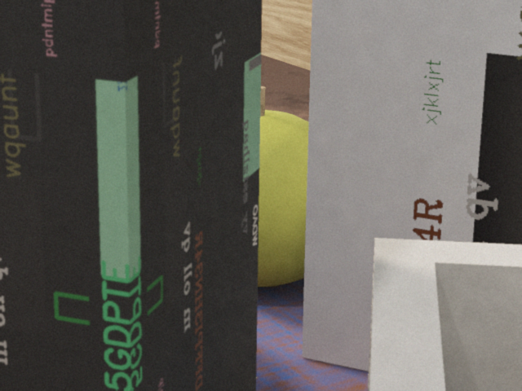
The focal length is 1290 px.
Query: Between the spot at pixel column 130, row 44 and the spot at pixel column 155, row 369, how far is it? Answer in cm.
Result: Estimated: 6.9 cm.
Query: Which is nearer to the camera, would you say: the spot at pixel column 155, row 369 or the spot at pixel column 429, row 141?
Result: The spot at pixel column 155, row 369 is closest.
Query: checking depth order, the spot at pixel column 466, row 6 or the spot at pixel column 162, row 329 nearer the camera?
Result: The spot at pixel column 162, row 329 is closest.
Query: For this image, determine the depth of the spot at pixel column 514, row 360. Answer in cm.
Result: About 29.6 cm.
Query: Depth reading at the spot at pixel column 325, row 78? Answer in cm.
Result: 37.7 cm from the camera.
Query: the camera and the spot at pixel column 130, row 44 less than 30 cm apart? (Y/N)
Result: Y.
